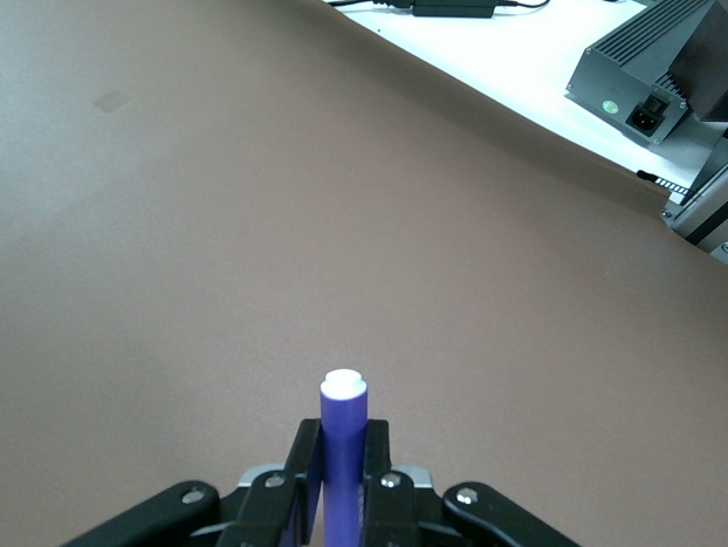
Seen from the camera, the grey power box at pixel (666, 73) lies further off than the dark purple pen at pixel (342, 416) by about 11.7 inches.
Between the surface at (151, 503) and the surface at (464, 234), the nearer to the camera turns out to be the surface at (151, 503).
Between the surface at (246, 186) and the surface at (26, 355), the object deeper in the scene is the surface at (246, 186).
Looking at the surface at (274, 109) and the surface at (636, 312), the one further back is the surface at (274, 109).
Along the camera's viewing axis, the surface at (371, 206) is 15.7 inches out.
